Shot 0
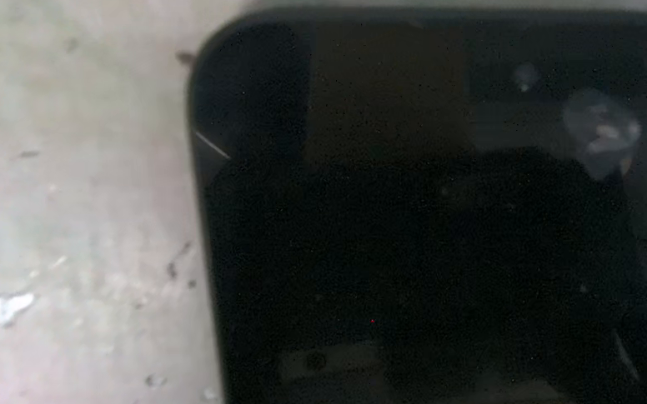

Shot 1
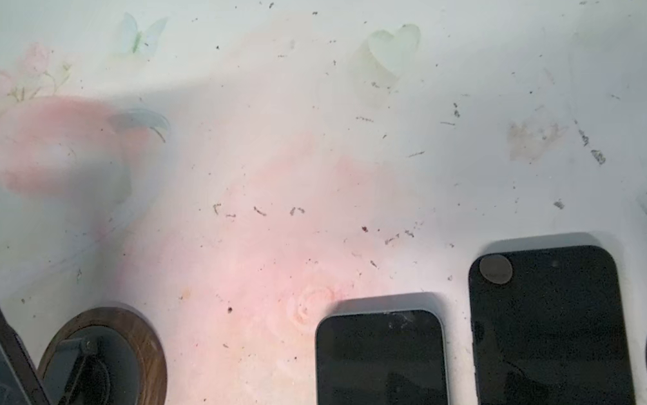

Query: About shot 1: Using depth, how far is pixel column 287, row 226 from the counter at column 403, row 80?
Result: About 11.2 centimetres.
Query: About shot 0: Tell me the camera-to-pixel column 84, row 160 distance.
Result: About 9.0 centimetres.
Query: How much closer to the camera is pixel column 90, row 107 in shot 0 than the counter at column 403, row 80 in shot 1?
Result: 19.1 centimetres.
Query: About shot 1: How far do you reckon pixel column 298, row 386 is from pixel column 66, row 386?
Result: About 13.1 centimetres.
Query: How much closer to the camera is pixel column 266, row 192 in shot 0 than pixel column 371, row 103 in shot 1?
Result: 19.9 centimetres.
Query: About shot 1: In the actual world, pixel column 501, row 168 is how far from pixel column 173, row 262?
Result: About 21.2 centimetres.
